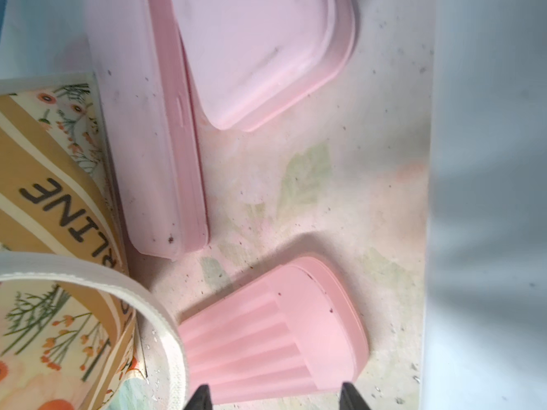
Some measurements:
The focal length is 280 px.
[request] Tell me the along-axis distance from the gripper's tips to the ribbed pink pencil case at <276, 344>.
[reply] approx. 0.071 metres
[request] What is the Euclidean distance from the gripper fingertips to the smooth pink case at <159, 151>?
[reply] approx. 0.168 metres
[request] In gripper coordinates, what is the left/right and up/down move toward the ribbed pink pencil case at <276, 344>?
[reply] 0.005 metres to the right, 0.054 metres down
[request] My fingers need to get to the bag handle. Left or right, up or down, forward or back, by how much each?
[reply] 0.106 metres to the left, 0.009 metres up, 0.055 metres forward
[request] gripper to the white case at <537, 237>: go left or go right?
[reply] right
